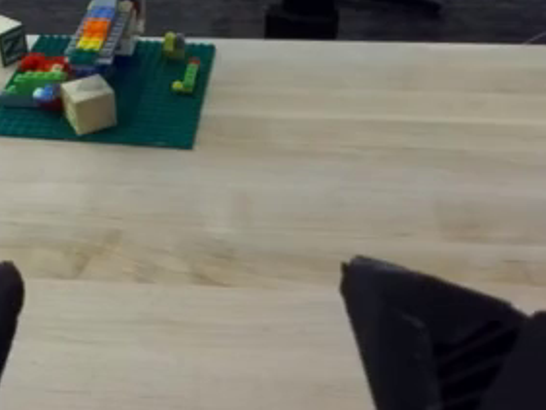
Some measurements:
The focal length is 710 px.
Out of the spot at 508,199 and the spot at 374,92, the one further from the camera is the spot at 374,92.
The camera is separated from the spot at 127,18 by 20.2 inches.
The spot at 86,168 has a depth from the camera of 18.8 inches.
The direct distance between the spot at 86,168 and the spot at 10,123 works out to 3.3 inches.
